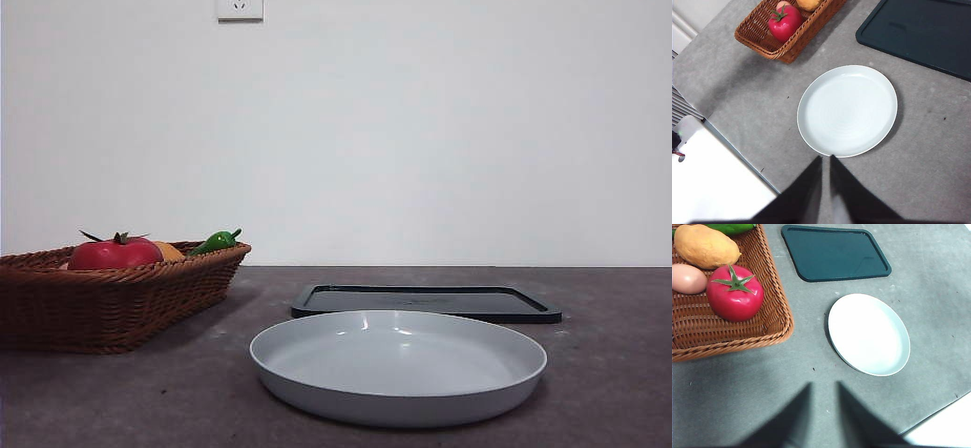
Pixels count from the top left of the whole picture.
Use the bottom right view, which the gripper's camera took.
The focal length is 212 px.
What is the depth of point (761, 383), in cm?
32.6
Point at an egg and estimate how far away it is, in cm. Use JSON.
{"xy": [688, 278], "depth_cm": 31.1}
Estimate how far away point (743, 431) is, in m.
0.29
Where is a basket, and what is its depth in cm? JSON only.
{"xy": [777, 319], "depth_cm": 33.4}
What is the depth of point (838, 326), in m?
0.42
